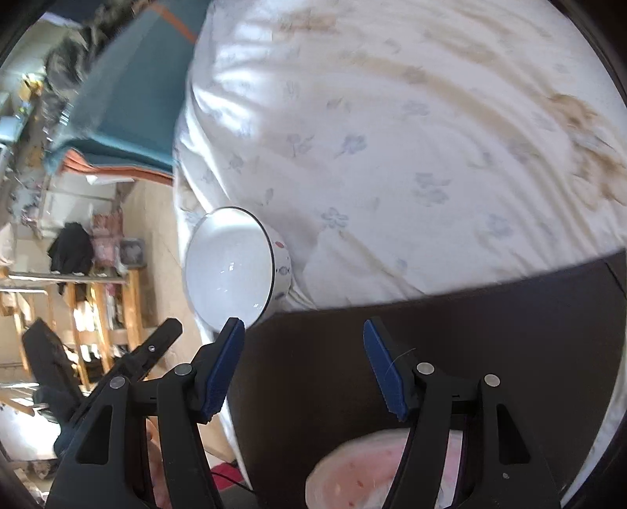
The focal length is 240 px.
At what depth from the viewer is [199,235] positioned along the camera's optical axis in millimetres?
223

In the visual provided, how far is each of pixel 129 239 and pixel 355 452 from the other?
65.39 inches

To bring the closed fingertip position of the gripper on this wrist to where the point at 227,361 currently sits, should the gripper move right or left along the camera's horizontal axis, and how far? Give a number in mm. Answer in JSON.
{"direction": "left", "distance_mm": 33}

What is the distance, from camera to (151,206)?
1310 mm

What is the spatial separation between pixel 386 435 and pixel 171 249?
127.4 centimetres

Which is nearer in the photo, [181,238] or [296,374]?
[296,374]

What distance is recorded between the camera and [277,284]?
18.5cm

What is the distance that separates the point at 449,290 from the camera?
6.38 inches

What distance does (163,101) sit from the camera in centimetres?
30.0

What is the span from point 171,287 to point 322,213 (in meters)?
1.172

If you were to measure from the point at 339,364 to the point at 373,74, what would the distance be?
0.942 feet

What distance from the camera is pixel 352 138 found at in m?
0.204

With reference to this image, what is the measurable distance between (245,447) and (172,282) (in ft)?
3.526

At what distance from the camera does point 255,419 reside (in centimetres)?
24.4

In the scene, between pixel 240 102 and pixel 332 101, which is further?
pixel 240 102

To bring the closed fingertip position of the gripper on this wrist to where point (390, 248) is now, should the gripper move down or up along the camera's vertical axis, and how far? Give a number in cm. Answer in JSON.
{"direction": "up", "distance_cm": 4.7}

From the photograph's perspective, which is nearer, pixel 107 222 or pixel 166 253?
pixel 166 253

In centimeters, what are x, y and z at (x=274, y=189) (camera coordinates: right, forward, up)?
(-3.0, 23.8, 7.3)

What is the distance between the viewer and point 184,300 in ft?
3.487

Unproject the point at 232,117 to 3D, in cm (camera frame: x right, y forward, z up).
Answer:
(-9.4, 26.8, 18.9)

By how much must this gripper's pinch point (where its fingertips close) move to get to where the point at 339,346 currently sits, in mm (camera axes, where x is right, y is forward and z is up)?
(30, 73, -39)

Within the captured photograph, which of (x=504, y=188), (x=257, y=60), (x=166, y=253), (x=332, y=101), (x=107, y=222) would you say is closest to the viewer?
(x=504, y=188)

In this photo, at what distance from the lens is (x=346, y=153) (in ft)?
0.678

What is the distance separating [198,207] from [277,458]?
0.339 metres

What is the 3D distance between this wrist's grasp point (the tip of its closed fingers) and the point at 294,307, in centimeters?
9.8

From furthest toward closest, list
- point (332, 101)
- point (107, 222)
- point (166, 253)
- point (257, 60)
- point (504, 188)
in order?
1. point (107, 222)
2. point (166, 253)
3. point (257, 60)
4. point (332, 101)
5. point (504, 188)

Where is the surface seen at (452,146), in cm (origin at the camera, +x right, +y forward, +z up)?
(12.7, 16.1, 9.8)
